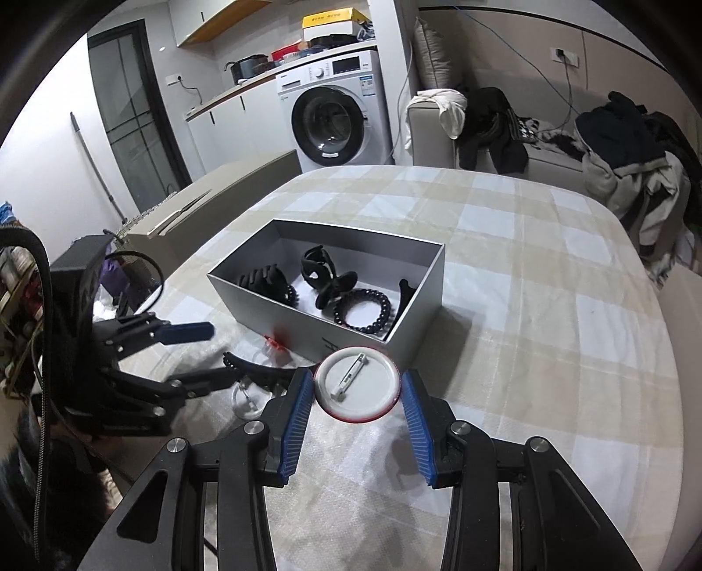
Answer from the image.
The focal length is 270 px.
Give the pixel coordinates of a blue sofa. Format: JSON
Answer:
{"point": null}
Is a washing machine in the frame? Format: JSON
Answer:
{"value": true}
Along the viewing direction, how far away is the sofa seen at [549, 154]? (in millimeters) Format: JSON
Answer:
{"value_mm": 783}
